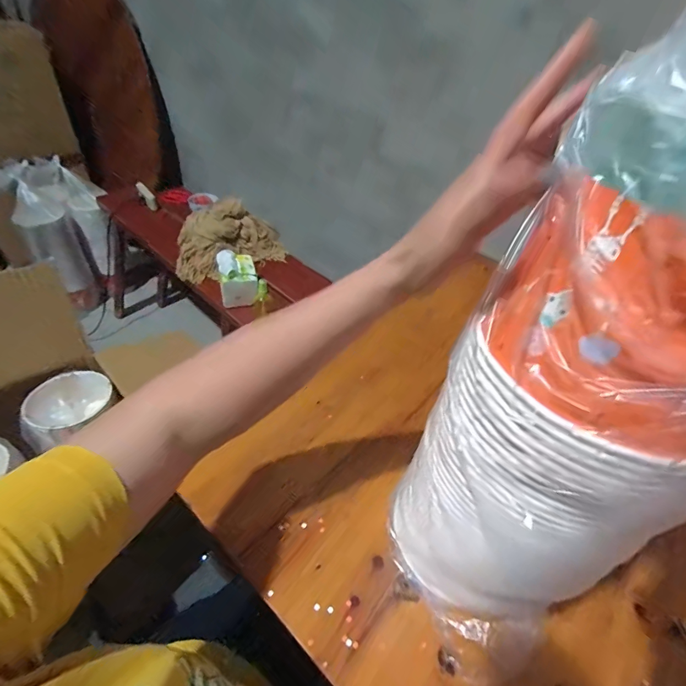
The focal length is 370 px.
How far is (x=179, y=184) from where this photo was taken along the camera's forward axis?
1.489 meters

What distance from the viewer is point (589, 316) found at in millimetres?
175

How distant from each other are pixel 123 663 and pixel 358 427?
1.223 ft

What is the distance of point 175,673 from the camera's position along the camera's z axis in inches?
8.38

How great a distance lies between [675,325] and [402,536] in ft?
1.164

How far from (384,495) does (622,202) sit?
413 millimetres

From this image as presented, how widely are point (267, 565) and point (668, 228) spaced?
0.439 metres

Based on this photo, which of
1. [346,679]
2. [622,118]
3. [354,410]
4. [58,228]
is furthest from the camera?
[58,228]

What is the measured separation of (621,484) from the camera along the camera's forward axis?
0.202 meters

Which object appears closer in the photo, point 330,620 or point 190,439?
point 190,439

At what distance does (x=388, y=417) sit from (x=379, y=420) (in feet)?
0.057

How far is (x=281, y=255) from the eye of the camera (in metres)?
1.283

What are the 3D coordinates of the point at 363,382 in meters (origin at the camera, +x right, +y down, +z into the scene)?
(0.034, 0.064, 0.610)

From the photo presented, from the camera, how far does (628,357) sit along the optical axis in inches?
6.68

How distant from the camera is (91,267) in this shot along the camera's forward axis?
5.190 ft

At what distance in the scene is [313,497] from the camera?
1.533 ft

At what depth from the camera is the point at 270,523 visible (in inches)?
17.13

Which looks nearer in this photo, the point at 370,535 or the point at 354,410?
the point at 370,535

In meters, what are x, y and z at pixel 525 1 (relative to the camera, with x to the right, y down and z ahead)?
(0.427, -0.798, 0.872)

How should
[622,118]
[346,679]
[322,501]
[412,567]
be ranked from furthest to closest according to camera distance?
[322,501]
[412,567]
[346,679]
[622,118]

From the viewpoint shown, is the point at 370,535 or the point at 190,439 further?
the point at 370,535

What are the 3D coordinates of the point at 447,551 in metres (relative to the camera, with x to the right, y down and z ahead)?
(0.092, 0.185, 0.331)

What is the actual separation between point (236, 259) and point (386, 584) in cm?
84.7
